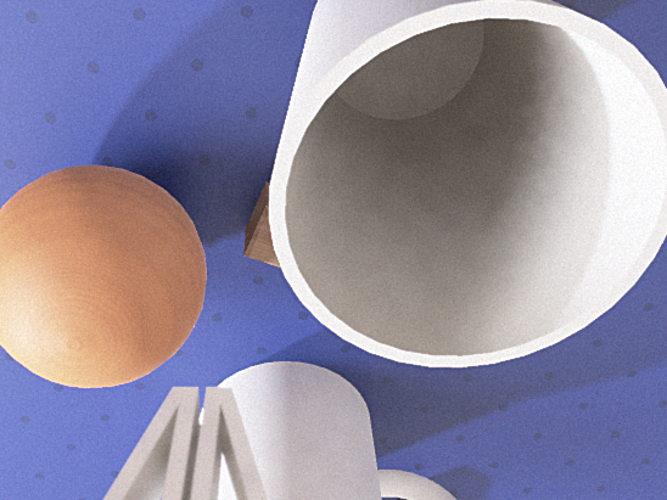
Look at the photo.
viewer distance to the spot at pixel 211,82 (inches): 10
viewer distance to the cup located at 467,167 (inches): 9
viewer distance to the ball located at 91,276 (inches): 8
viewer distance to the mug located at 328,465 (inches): 11
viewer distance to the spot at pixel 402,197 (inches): 9
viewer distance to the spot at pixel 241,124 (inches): 10
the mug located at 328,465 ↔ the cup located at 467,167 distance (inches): 4
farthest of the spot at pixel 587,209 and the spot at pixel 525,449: spot at pixel 525,449
